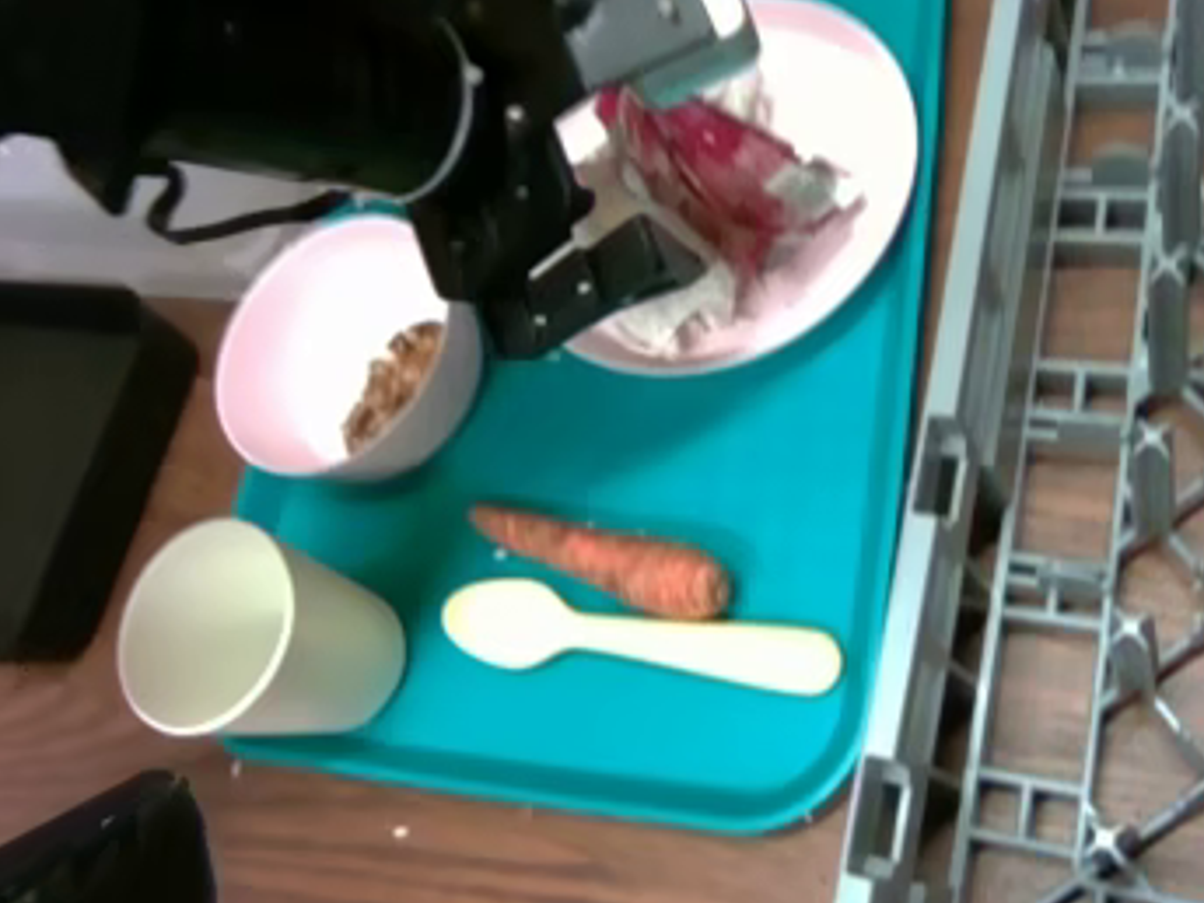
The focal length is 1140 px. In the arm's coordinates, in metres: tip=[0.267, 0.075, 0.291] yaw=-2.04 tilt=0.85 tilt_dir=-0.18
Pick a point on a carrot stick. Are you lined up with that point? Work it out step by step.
Carrot stick: pixel (659, 575)
Where the gripper would land if lowered straight down: (1042, 862)
Offset right in the picture: about -0.127 m
Offset up in the picture: about 0.097 m
Picture right, in the arm's axes = (cos(yaw), sin(yaw)) = (cos(-2.04), sin(-2.04)) = (-0.452, -0.892)
Picture up, in the arm's axes = (-sin(yaw), cos(yaw)) = (0.892, -0.452)
Move = offset right * picture right + offset up * picture up = -0.127 * (-0.452, -0.892) + 0.097 * (0.892, -0.452) = (0.144, 0.069) m
Goal = tip + move = (0.267, 0.075) + (0.144, 0.069) = (0.411, 0.144) m
Length of the move = sqrt(0.144^2 + 0.069^2) = 0.160 m
Lined up (within 0.02 m)? 0.160 >= 0.02, so no
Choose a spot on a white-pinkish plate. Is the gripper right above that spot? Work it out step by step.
White-pinkish plate: pixel (845, 113)
Where the gripper would land if lowered straight down: (1042, 862)
Offset right in the picture: about -0.055 m
Offset up in the picture: about 0.296 m
Picture right, in the arm's axes = (cos(yaw), sin(yaw)) = (cos(-2.04), sin(-2.04)) = (-0.452, -0.892)
Picture up, in the arm's axes = (-sin(yaw), cos(yaw)) = (0.892, -0.452)
Move = offset right * picture right + offset up * picture up = -0.055 * (-0.452, -0.892) + 0.296 * (0.892, -0.452) = (0.289, -0.085) m
Goal = tip + move = (0.267, 0.075) + (0.289, -0.085) = (0.556, -0.010) m
Length of the move = sqrt(0.289^2 + (-0.085)^2) = 0.301 m
Lined up (within 0.02 m)? 0.301 >= 0.02, so no
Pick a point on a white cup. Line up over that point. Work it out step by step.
White cup: pixel (260, 645)
Where the gripper would land if lowered straight down: (1042, 862)
Offset right in the picture: about -0.278 m
Offset up in the picture: about 0.074 m
Picture right, in the arm's axes = (cos(yaw), sin(yaw)) = (cos(-2.04), sin(-2.04)) = (-0.452, -0.892)
Picture up, in the arm's axes = (-sin(yaw), cos(yaw)) = (0.892, -0.452)
Move = offset right * picture right + offset up * picture up = -0.278 * (-0.452, -0.892) + 0.074 * (0.892, -0.452) = (0.192, 0.215) m
Goal = tip + move = (0.267, 0.075) + (0.192, 0.215) = (0.459, 0.290) m
Length of the move = sqrt(0.192^2 + 0.215^2) = 0.288 m
Lined up already (within 0.02 m)? 0.288 >= 0.02, so no
